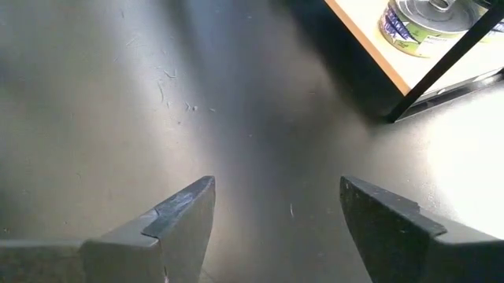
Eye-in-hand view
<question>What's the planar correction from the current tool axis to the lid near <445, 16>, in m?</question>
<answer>0.173 m right, 0.085 m up</answer>
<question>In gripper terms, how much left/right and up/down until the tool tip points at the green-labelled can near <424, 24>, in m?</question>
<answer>0.145 m right, 0.076 m up</answer>
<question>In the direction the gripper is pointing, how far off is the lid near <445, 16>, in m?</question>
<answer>0.179 m</answer>
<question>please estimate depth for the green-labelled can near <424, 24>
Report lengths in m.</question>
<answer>0.236 m</answer>
